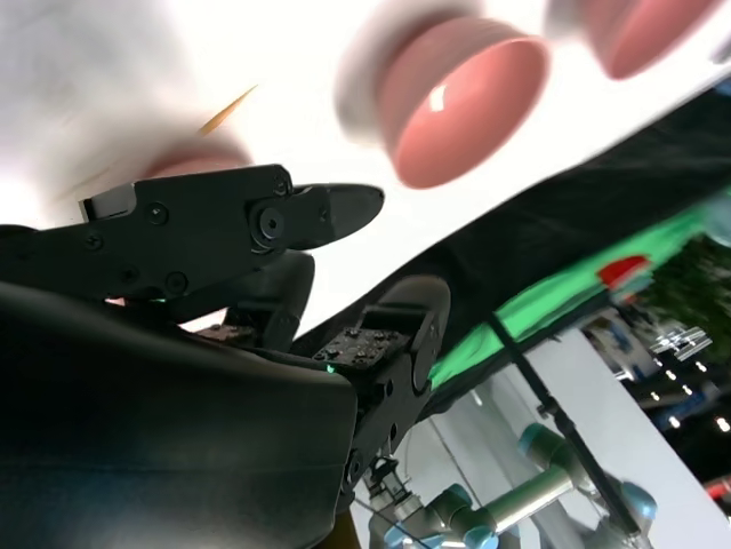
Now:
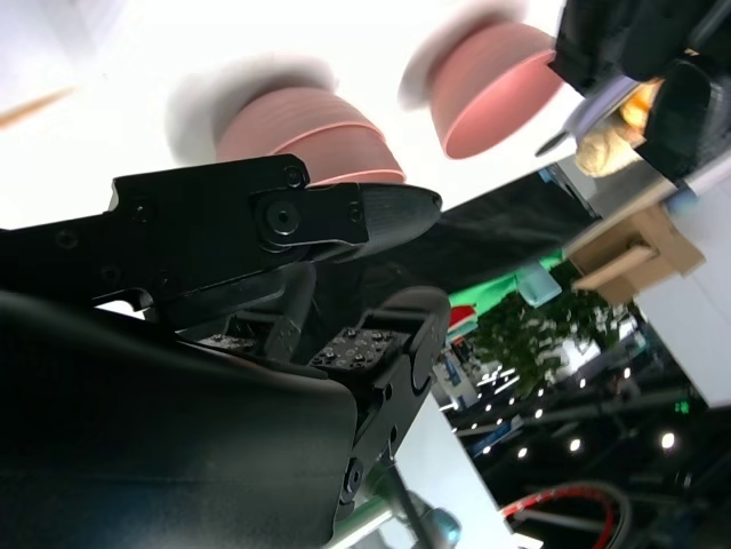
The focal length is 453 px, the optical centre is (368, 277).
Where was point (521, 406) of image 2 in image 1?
[716, 373]
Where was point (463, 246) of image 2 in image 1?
[626, 189]
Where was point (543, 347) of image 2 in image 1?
out of view
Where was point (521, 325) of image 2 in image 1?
[706, 278]
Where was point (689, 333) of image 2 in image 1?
out of view
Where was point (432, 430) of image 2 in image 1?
[611, 399]
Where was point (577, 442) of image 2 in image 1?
out of view
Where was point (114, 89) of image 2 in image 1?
[289, 76]
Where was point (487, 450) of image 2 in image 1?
[677, 424]
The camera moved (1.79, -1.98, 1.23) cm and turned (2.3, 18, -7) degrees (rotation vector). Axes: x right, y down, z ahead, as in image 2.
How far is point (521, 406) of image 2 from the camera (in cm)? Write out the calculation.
Match in image 1: (716, 373)
Lens distortion: small
With the camera's turn undone = (716, 373) rotated by (-2.3, -18, 7) degrees = (519, 403)
Shift in y = 403 - 406 = -3 px, too small to triangulate
Depth ≈ 469.8 cm
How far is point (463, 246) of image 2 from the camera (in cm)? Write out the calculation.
Match in image 1: (626, 189)
Lens distortion: small
With the camera's turn undone = (626, 189) rotated by (-2.3, -18, 7) degrees = (467, 237)
Shift in y = 237 - 246 = -9 px, too small to triangulate
Depth ≈ 93.2 cm
